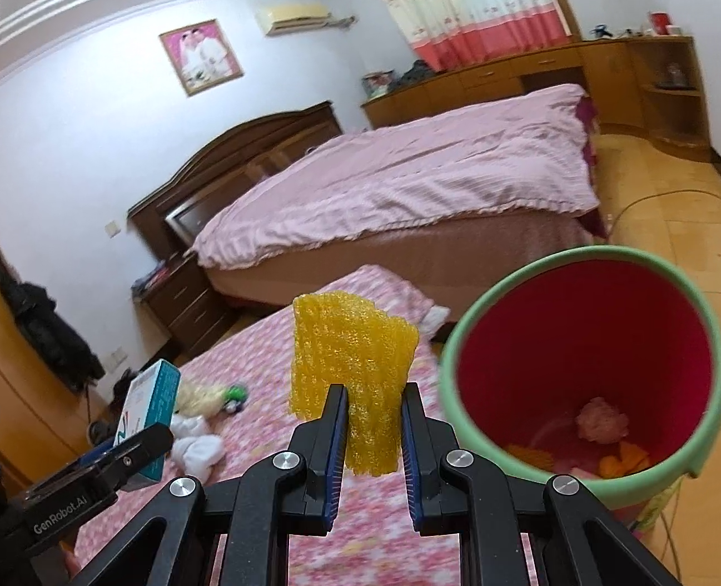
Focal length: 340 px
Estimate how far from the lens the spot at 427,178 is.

0.91 m

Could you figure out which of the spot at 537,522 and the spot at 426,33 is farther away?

The spot at 426,33

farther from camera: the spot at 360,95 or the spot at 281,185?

The spot at 360,95

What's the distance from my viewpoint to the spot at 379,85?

3.25 m

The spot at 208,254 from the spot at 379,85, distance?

2.71 m

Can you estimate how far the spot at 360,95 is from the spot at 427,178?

3.04 m

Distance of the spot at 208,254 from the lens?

1.80 m

